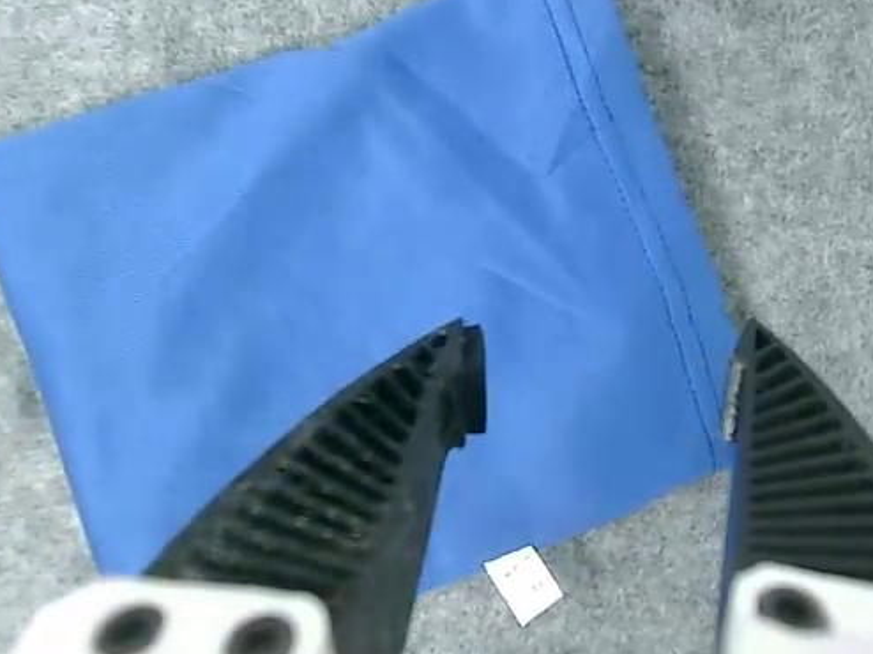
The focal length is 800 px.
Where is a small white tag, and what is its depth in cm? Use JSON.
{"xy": [522, 584], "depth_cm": 22.0}
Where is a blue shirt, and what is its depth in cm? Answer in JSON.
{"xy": [333, 230], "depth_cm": 21.4}
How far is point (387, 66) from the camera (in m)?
0.213
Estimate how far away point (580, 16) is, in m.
0.214
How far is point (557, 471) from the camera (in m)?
0.220
